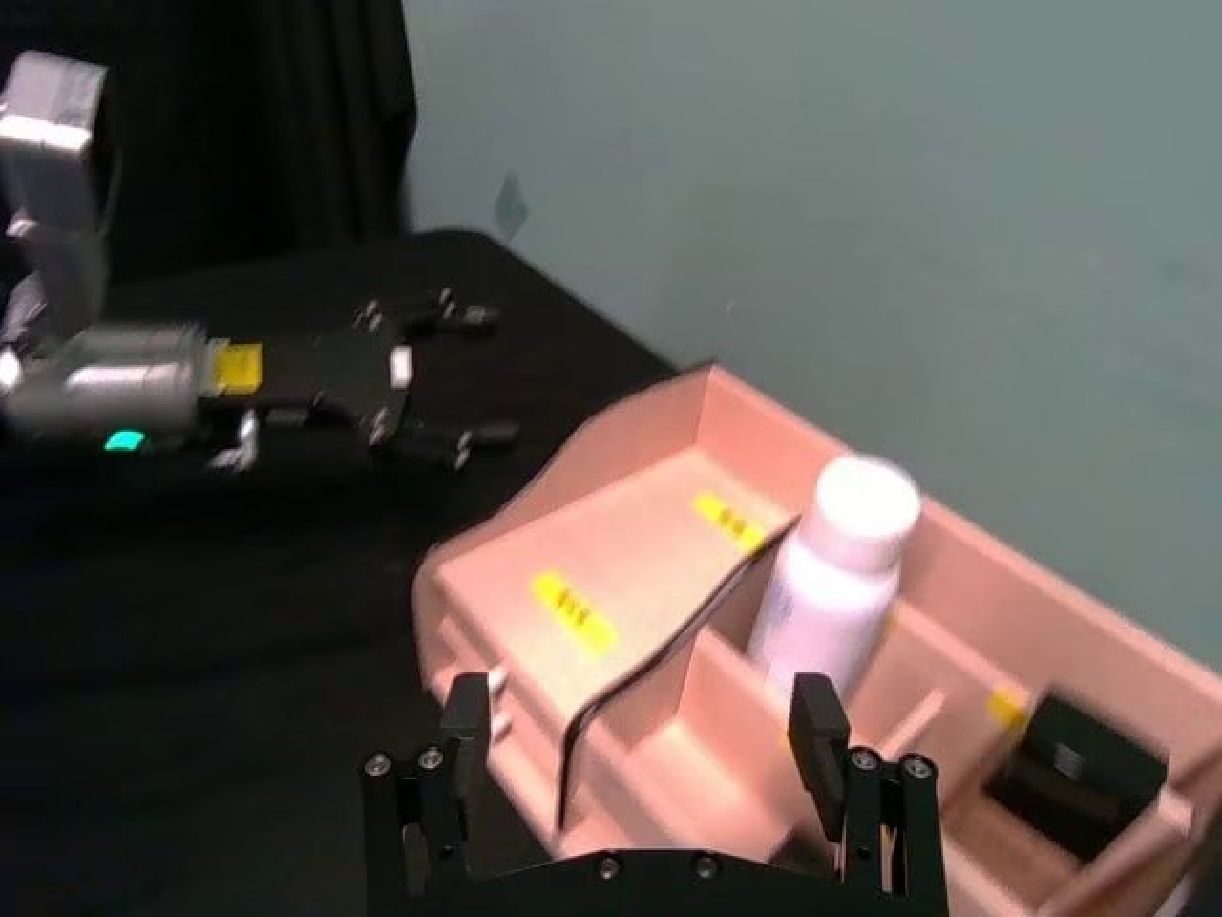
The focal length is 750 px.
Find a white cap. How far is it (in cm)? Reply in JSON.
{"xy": [860, 524], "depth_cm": 24.1}
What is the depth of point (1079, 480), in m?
0.430
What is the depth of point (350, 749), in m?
0.362
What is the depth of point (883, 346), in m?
0.508
